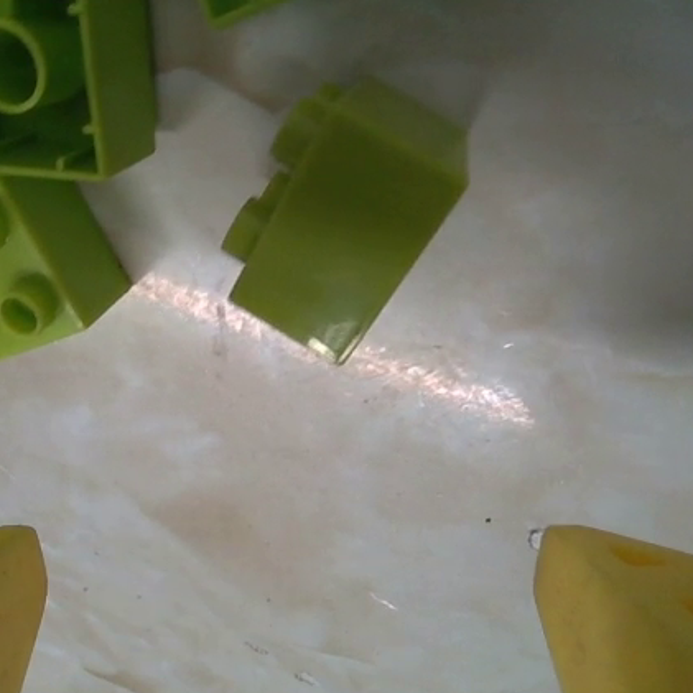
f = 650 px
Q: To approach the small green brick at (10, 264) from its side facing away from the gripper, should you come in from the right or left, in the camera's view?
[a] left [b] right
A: a
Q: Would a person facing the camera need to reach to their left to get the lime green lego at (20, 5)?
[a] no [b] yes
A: a
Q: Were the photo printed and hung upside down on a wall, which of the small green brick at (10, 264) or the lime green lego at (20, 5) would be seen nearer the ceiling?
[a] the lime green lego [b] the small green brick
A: b
